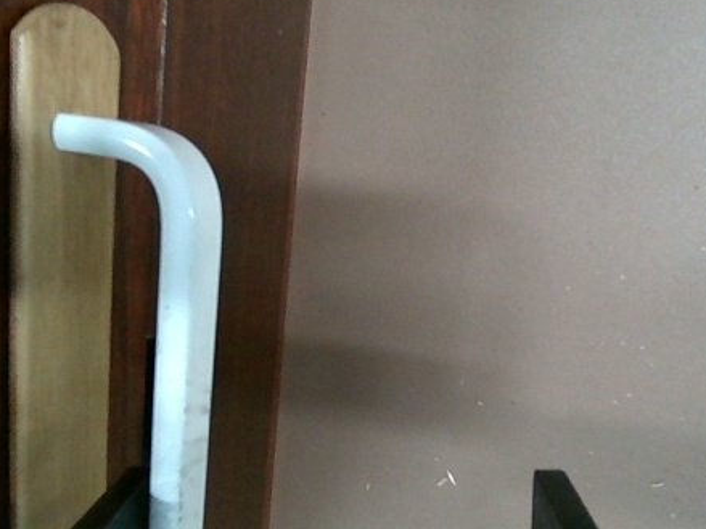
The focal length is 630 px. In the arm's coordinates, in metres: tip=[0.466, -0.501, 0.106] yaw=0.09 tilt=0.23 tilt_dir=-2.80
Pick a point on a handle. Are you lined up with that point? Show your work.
Handle: pixel (188, 291)
Going straight down, the gripper lands at: (423, 367)
Gap right in the picture ≈ -0.019 m
Gap up in the picture ≈ 0.063 m
Picture right, in the arm's axes = (cos(yaw), sin(yaw)) = (cos(0.09), sin(0.09)) = (0.996, 0.090)
Picture up, in the arm's axes = (-sin(yaw), cos(yaw)) = (-0.090, 0.996)
Move = gap right · picture right + gap up · picture up = -0.019 · (0.996, 0.090) + 0.063 · (-0.090, 0.996) = (-0.025, 0.061) m
Goal = tip + move = (0.466, -0.501) + (-0.025, 0.061) = (0.441, -0.440) m
Distance to move = √((-0.025)² + 0.061²) = 0.066 m
Lined up (within 0.02 m)? 0.066 ≥ 0.02, so no
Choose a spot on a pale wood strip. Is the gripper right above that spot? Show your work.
Pale wood strip: pixel (63, 275)
Going straight down, the gripper lands at: (423, 367)
Gap right in the picture ≈ -0.053 m
Gap up in the picture ≈ 0.065 m
Picture right, in the arm's axes = (cos(yaw), sin(yaw)) = (cos(0.09), sin(0.09)) = (0.996, 0.090)
Picture up, in the arm's axes = (-sin(yaw), cos(yaw)) = (-0.090, 0.996)
Move = gap right · picture right + gap up · picture up = -0.053 · (0.996, 0.090) + 0.065 · (-0.090, 0.996) = (-0.059, 0.060) m
Goal = tip + move = (0.466, -0.501) + (-0.059, 0.060) = (0.407, -0.441) m
Distance to move = √((-0.059)² + 0.060²) = 0.084 m
Lined up (within 0.02 m)? 0.084 ≥ 0.02, so no
